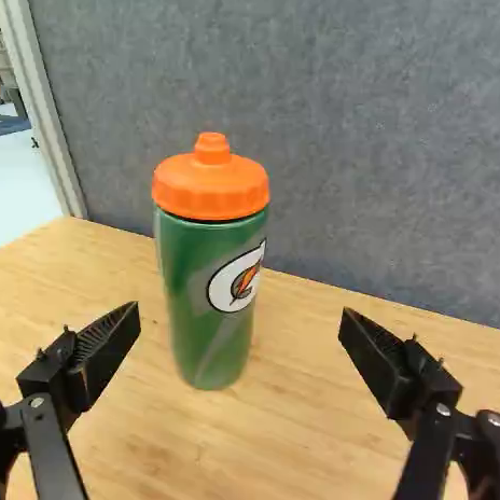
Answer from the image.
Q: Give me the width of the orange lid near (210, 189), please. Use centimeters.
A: 6.5
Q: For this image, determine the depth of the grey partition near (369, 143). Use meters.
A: 0.288
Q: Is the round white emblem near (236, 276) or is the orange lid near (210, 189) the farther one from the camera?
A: round white emblem
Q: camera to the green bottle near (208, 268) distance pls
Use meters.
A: 0.155
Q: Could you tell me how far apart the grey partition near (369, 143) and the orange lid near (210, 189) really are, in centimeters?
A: 24.1
